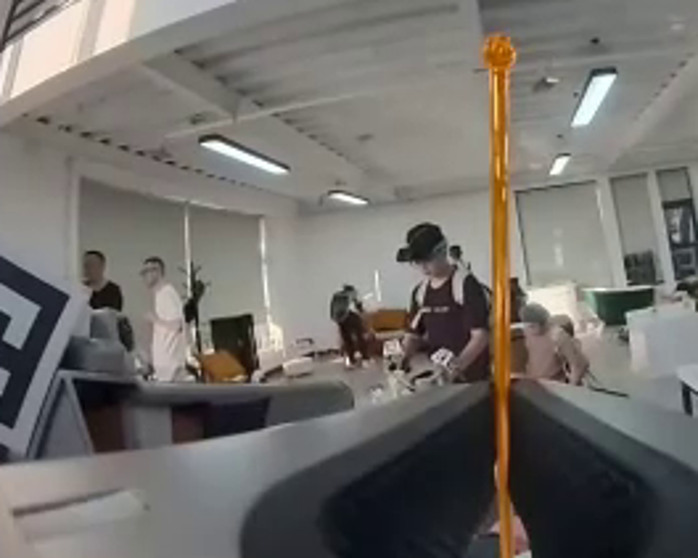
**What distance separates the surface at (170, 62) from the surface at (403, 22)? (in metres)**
1.508 m

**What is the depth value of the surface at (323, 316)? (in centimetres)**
586.6 cm

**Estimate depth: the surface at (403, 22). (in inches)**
82.7 in

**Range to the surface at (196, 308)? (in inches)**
202.5 in

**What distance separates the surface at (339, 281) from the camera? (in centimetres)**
573.3 cm

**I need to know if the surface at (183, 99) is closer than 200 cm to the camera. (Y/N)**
N

